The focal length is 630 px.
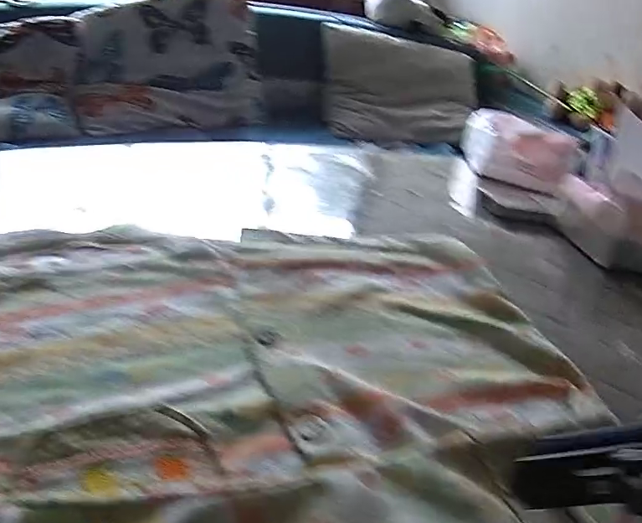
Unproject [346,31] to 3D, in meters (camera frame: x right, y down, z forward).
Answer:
(0.105, -0.821, 2.109)

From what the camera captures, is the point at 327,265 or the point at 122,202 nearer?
the point at 327,265

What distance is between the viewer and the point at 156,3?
178.9cm

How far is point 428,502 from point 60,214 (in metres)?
0.320

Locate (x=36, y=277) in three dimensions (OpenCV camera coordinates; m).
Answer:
(-0.160, 0.004, 0.328)

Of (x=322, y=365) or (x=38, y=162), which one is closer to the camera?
(x=322, y=365)

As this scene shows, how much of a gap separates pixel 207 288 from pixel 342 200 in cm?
19.6

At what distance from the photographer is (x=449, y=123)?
84.01 inches

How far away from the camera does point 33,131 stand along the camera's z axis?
1550 millimetres

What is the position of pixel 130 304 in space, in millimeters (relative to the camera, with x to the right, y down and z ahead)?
(-102, 21, 323)

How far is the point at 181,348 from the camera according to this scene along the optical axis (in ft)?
0.978

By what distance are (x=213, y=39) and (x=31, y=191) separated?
159.3 centimetres

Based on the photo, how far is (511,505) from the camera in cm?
22.1

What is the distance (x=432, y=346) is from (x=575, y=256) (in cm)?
27.4

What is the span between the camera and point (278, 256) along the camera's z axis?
39.1cm

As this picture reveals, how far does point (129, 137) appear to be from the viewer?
5.484 feet

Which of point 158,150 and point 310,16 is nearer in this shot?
point 158,150

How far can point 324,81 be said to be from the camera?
2162 mm

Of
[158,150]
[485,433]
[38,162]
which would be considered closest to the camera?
[485,433]

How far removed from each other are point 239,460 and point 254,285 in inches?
5.47

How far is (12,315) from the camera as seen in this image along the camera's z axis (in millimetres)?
294

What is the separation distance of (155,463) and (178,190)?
288 millimetres

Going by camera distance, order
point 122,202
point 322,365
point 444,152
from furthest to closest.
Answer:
point 444,152 → point 122,202 → point 322,365
